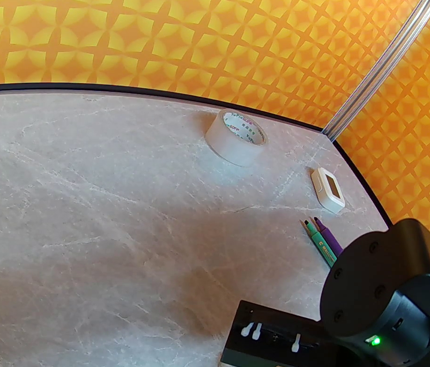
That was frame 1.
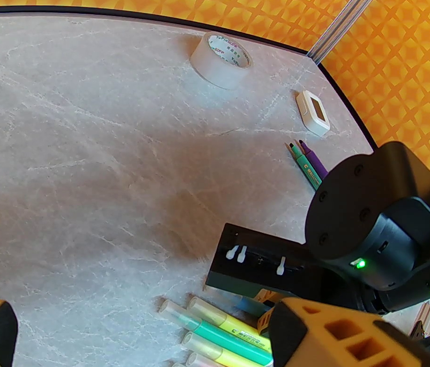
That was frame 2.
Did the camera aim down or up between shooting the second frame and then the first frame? up
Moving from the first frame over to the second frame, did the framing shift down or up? down
